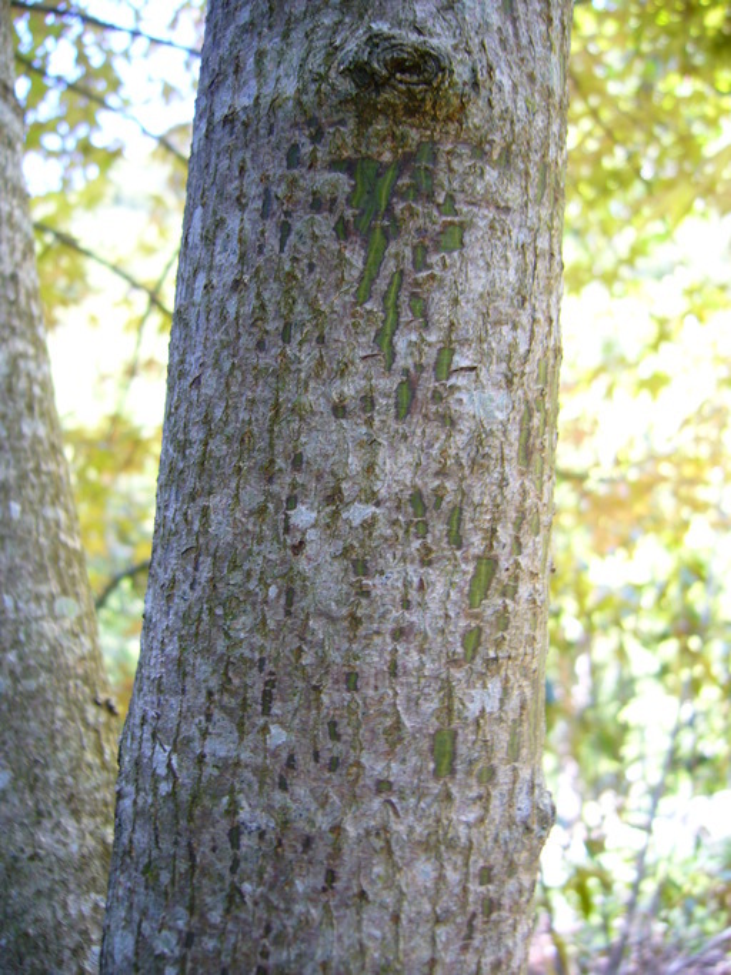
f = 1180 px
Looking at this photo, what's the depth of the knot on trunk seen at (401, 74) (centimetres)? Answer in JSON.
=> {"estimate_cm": 51.6}
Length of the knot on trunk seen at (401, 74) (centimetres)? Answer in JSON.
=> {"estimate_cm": 5.5}
